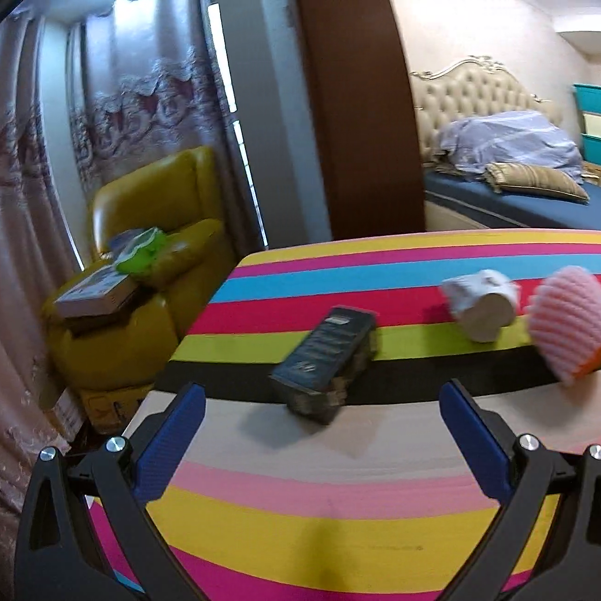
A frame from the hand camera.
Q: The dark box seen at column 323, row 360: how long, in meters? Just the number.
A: 0.095
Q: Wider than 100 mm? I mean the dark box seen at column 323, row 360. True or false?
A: false
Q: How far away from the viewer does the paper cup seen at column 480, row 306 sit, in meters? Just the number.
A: 0.203
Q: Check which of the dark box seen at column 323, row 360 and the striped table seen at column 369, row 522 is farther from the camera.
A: dark box
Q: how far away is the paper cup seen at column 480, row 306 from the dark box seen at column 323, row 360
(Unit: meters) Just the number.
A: 0.131
